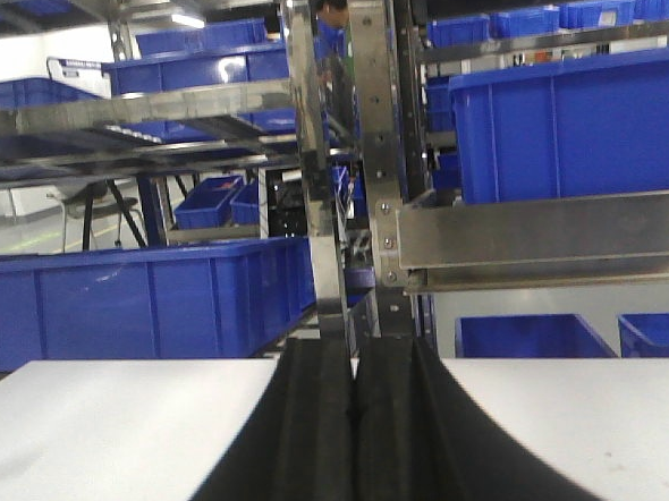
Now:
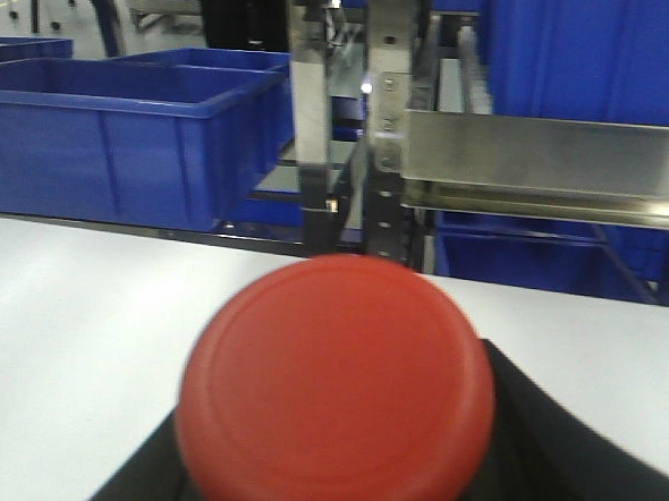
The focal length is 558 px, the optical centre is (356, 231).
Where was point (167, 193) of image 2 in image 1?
[201, 328]
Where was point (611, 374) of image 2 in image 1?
[616, 412]
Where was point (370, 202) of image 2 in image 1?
[382, 317]
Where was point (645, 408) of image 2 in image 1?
[652, 432]
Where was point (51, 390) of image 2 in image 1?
[96, 470]
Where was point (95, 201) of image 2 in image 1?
[138, 345]
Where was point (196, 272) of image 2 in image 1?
[227, 378]
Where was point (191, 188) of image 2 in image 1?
[222, 321]
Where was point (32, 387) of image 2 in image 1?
[78, 470]
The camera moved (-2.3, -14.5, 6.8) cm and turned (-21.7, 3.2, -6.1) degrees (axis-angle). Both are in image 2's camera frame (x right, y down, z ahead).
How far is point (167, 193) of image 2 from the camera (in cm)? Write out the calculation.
Match in image 1: (201, 328)
Lens distortion: small
Without the rotation = (201, 328) rotated by (21.7, -3.2, 6.1) degrees = (166, 95)
Shift in y = 95 - 193 = -98 px
Pixels from centre = 95 - 231 = -136 px
Depth = (focal length * move down - pixels from centre * move ahead) / shift = (558 * (-14.5) - (-136) * 6.8) / (-98) = (-8091 - (-924.8)) / (-98) = -7166.2 / (-98) = 73.1 cm
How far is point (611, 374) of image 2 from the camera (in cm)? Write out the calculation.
Match in image 1: (616, 412)
Lens distortion: small
Without the rotation = (616, 412) rotated by (21.7, -3.2, 6.1) degrees = (558, 216)
Shift in y = 216 - 374 = -158 px
Pixels from centre = 216 - 231 = -15 px
Depth = (focal length * move down - pixels from centre * move ahead) / shift = (558 * (-14.5) - (-15) * 6.8) / (-158) = (-8091 - (-102)) / (-158) = -7989 / (-158) = 50.6 cm
